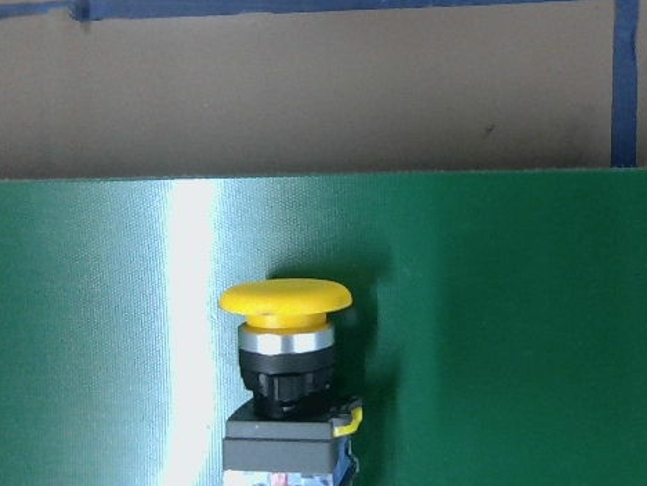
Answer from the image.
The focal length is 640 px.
Give me the range from the camera to the yellow button.
A. 10.2cm
B. 18.6cm
Answer:
B
What's the overall length of the yellow button?
A. 15.5cm
B. 7.6cm
C. 3.8cm
D. 1.9cm
Answer:
C
